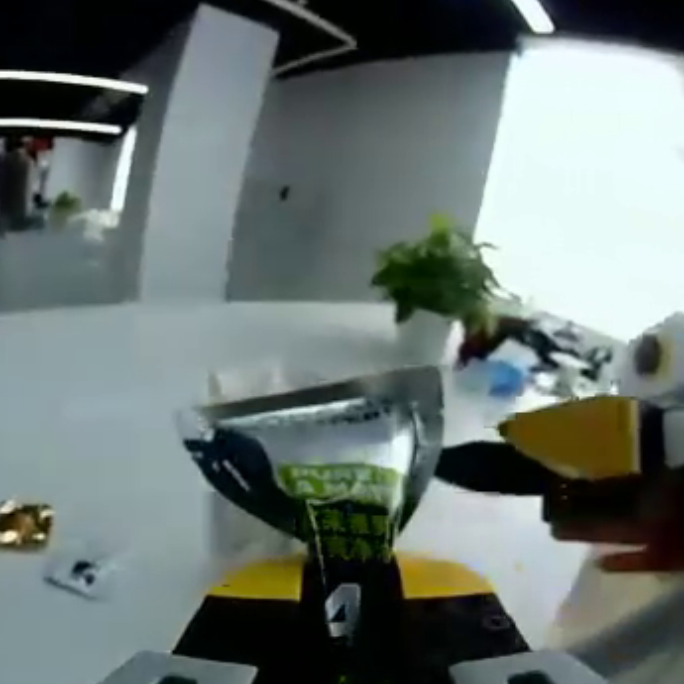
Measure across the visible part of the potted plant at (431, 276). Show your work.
Actual span ≈ 28.5 cm
Opposite edges: (409, 242), (469, 334)
Span in pixels = √((469 - 409)² + (334 - 242)²) = 110 px
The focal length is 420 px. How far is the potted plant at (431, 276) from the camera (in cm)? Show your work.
Distance from the camera = focal length × actual span / span in pixels = 420 × 28.5 / 110 = 108.8 cm
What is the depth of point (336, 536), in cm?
10.4
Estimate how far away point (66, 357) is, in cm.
64.7
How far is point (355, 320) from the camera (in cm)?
137.2
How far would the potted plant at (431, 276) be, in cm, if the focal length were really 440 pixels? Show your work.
Distance from the camera = focal length × actual span / span in pixels = 440 × 28.5 / 110 = 114.0 cm
